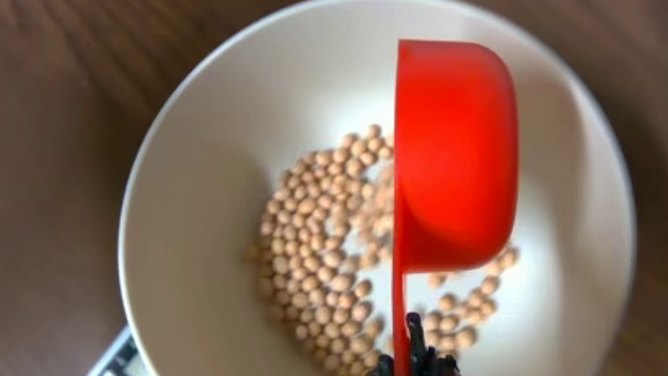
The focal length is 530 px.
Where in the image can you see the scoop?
(453, 132)

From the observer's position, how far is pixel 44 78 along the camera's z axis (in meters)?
0.334

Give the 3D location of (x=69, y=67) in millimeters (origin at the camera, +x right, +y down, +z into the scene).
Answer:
(-153, -70, 334)

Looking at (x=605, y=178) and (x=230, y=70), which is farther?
(x=230, y=70)

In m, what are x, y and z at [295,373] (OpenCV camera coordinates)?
(-0.015, 0.075, 0.212)

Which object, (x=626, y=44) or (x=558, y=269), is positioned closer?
(x=558, y=269)

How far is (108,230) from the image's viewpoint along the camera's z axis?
0.299m

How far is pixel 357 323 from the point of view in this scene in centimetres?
21.8

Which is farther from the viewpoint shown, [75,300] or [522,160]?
[75,300]

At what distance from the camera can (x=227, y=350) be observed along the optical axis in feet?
0.652

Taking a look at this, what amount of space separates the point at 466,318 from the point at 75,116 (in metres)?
0.248

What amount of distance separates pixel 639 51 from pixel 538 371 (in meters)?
0.199

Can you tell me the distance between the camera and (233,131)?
0.714 ft

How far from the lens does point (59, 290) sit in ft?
0.967

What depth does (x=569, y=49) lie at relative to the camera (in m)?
0.282

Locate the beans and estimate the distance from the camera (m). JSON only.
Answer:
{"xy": [323, 262], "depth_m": 0.227}

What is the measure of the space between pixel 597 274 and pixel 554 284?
0.029m

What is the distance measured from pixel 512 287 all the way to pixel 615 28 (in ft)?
0.550

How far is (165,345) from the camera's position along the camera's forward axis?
0.586ft
